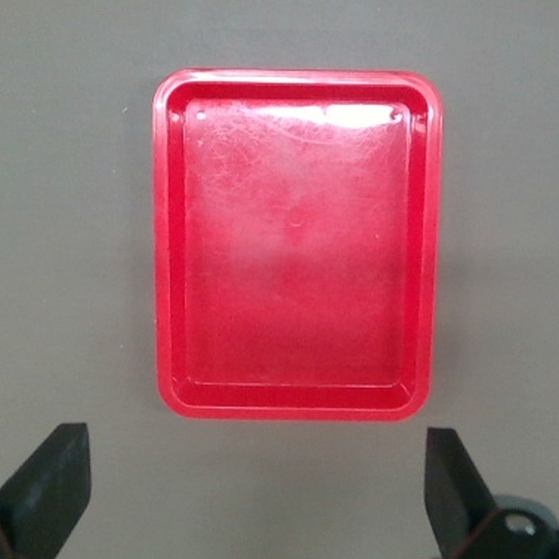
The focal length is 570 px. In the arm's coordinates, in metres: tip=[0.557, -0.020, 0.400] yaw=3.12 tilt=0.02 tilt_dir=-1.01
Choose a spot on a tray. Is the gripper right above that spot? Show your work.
Tray: at (166, 244)
Going straight down, the gripper lands at: (291, 252)
Offset right in the picture ~ -0.116 m
Offset up in the picture ~ 0.012 m
Picture right, in the arm's axes = (cos(yaw), sin(yaw)) = (cos(3.12), sin(3.12)) = (-1.000, 0.022)
Picture up, in the arm's axes = (-sin(yaw), cos(yaw)) = (-0.022, -1.000)
Move = offset right * picture right + offset up * picture up = -0.116 * (-1.000, 0.022) + 0.012 * (-0.022, -1.000) = (0.116, -0.015) m
New position = tip + move = (0.557, -0.020) + (0.116, -0.015) = (0.673, -0.035) m
Length of the move = sqrt(0.116**2 + (-0.015)**2) = 0.117 m
Lined up (within 0.02 m)? 0.117 >= 0.02, so no
